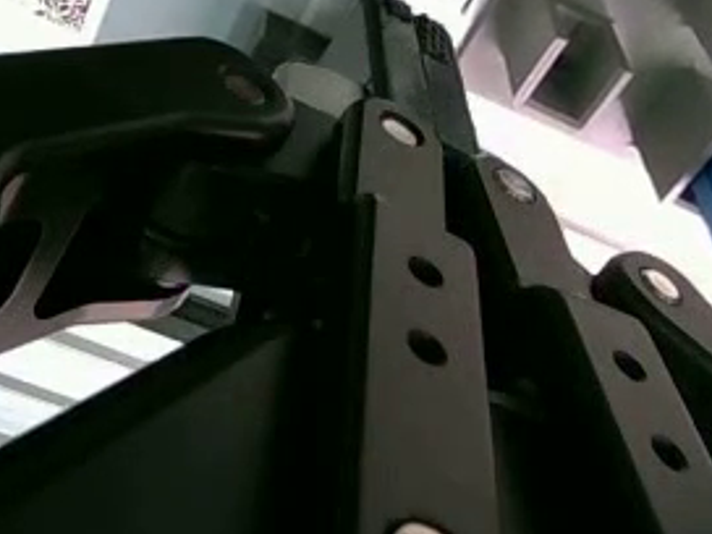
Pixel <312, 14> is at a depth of 7.9 in.
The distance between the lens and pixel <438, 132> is 5.3 in.
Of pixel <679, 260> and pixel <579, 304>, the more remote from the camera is pixel <679, 260>.
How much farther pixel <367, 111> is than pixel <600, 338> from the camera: 0.9 in.
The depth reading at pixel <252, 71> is 4.7 in.
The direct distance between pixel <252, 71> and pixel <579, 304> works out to 1.8 in.
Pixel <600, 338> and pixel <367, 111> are 1.6 in apart.
